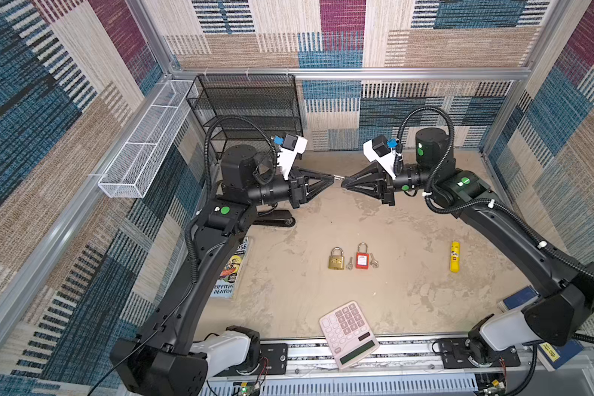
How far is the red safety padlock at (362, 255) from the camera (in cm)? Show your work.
Actual span ~ 9.3 cm
Opposite edges: (362, 241), (362, 269)
Apparent span = 269 - 241 = 28 px
Focal length ~ 280 px
Distance from the camera = focal length * actual span / apparent span = 280 * 9.3 / 28 = 93.0 cm
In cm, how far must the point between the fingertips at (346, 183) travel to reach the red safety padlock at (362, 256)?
36.3
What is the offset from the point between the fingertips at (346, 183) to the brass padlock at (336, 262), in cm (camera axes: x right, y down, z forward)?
-2.8, 25.2, 26.8
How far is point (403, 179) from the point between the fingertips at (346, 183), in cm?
12.5
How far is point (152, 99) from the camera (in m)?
0.84
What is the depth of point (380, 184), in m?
0.59
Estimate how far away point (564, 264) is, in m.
0.43
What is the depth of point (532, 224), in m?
1.00
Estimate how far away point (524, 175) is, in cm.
104.1
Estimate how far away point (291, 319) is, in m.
0.80
